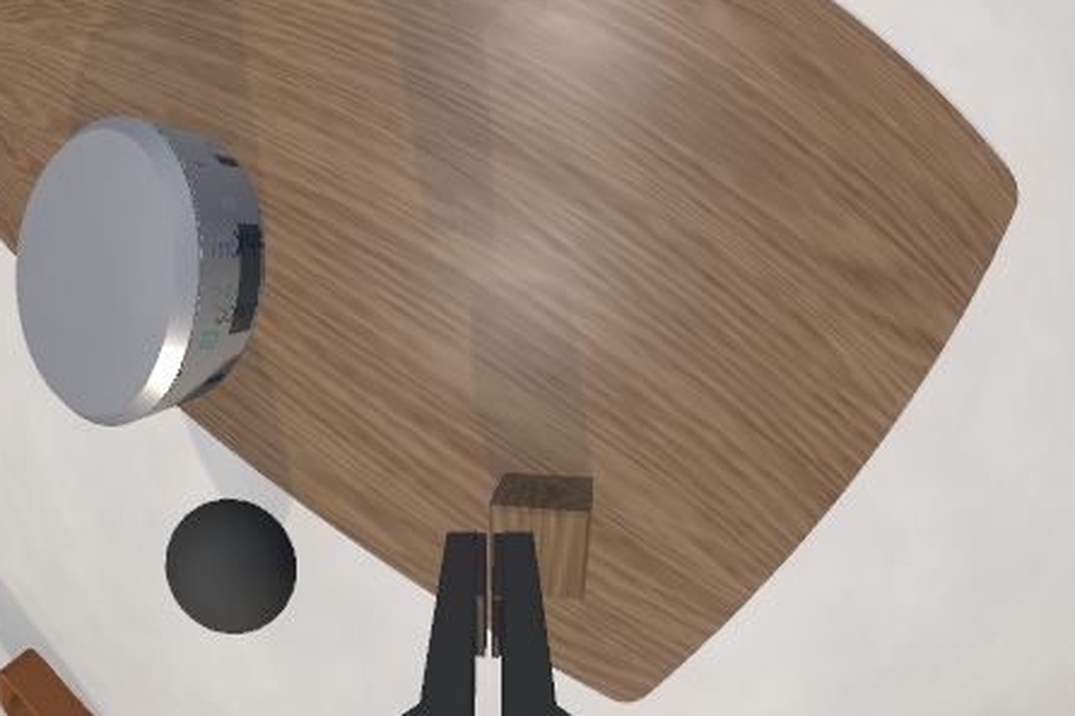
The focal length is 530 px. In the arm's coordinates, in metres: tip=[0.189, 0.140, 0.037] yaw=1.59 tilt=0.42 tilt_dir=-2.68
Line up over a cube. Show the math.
Cube: at (550, 521)
Spot straight below the gripper: (503, 532)
Error right in the image: about 0.010 m
Error up in the image: about 0.004 m
Image right, in the arm's axes = (cos(yaw), sin(yaw)) = (cos(1.59), sin(1.59)) = (-0.019, 1.000)
Image up, in the arm's axes = (-sin(yaw), cos(yaw)) = (-1.000, -0.019)
Move = error right * image right + error up * image up = 0.010 * (-0.019, 1.000) + 0.004 * (-1.000, -0.019) = (-0.004, 0.010) m
Goal = tip + move = (0.189, 0.140) + (-0.004, 0.010) = (0.185, 0.150) m
Distance to move = sqrt((-0.004)^2 + 0.010^2) = 0.011 m
Lined up before the move (within 0.02 m)? 0.011 < 0.02, so yes
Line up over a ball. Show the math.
Ball: at (230, 565)
Spot straight below the gripper: (503, 532)
Error right in the image: about -0.068 m
Error up in the image: about -0.015 m
Image right, in the arm's axes = (cos(yaw), sin(yaw)) = (cos(1.59), sin(1.59)) = (-0.019, 1.000)
Image up, in the arm's axes = (-sin(yaw), cos(yaw)) = (-1.000, -0.019)
Move = error right * image right + error up * image up = -0.068 * (-0.019, 1.000) + (-0.015) * (-1.000, -0.019) = (0.016, -0.068) m
Goal = tip + move = (0.189, 0.140) + (0.016, -0.068) = (0.205, 0.072) m
Distance to move = sqrt(0.016^2 + (-0.068)^2) = 0.070 m
Lined up before the move (within 0.02 m)? 0.070 >= 0.02, so no
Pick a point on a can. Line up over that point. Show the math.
Can: at (138, 268)
Spot straight below the gripper: (503, 532)
Error right in the image: about -0.085 m
Error up in the image: about 0.061 m
Image right, in the arm's axes = (cos(yaw), sin(yaw)) = (cos(1.59), sin(1.59)) = (-0.019, 1.000)
Image up, in the arm's axes = (-sin(yaw), cos(yaw)) = (-1.000, -0.019)
Move = error right * image right + error up * image up = -0.085 * (-0.019, 1.000) + 0.061 * (-1.000, -0.019) = (-0.059, -0.086) m
Goal = tip + move = (0.189, 0.140) + (-0.059, -0.086) = (0.130, 0.054) m
Distance to move = sqrt((-0.059)^2 + (-0.086)^2) = 0.104 m
Lined up before the move (within 0.02 m)? 0.104 >= 0.02, so no
